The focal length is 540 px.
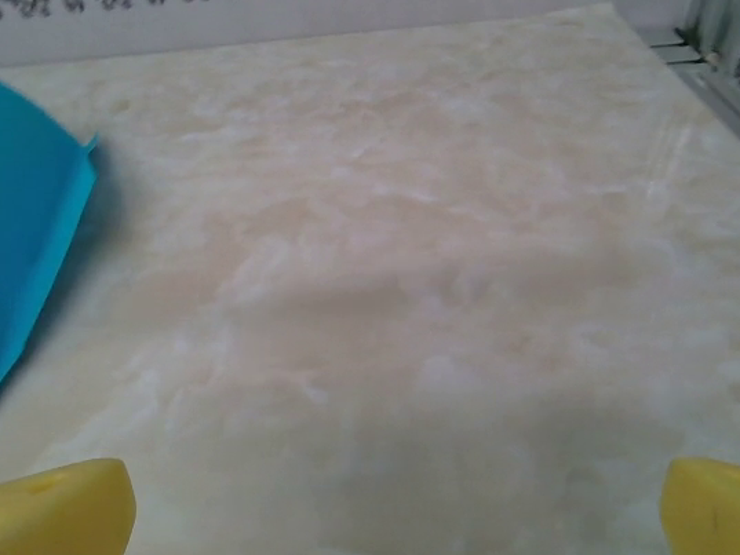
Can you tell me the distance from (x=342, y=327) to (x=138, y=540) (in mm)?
103

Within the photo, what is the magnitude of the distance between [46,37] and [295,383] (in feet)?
1.19

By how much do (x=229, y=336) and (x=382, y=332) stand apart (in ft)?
0.21

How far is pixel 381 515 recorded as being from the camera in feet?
0.56

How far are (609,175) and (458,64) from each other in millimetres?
151

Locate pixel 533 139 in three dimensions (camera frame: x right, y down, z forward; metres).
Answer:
(0.095, -0.080, 0.311)

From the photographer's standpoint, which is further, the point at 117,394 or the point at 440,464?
the point at 117,394

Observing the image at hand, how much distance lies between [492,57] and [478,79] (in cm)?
3.4

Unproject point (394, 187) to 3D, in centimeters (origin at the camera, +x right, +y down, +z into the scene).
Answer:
(1.3, -4.7, 28.8)

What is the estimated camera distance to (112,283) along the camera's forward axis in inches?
9.95

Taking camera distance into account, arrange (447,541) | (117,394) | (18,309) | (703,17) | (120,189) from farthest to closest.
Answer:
1. (703,17)
2. (120,189)
3. (18,309)
4. (117,394)
5. (447,541)

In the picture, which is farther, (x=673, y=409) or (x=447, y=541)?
(x=673, y=409)

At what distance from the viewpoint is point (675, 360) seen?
20.3 centimetres

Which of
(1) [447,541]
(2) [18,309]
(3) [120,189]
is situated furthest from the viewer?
(3) [120,189]

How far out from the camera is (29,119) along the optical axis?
0.27m

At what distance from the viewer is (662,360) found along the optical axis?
0.667ft

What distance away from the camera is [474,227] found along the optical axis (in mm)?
262

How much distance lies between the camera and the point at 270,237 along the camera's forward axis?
26.7cm

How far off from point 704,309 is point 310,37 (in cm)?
33.8

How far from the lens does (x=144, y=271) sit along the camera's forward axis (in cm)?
25.6

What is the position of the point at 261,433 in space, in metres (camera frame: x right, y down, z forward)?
(-0.039, 0.056, 0.196)

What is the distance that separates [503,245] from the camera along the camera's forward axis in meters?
0.25

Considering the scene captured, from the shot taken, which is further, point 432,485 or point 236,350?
point 236,350
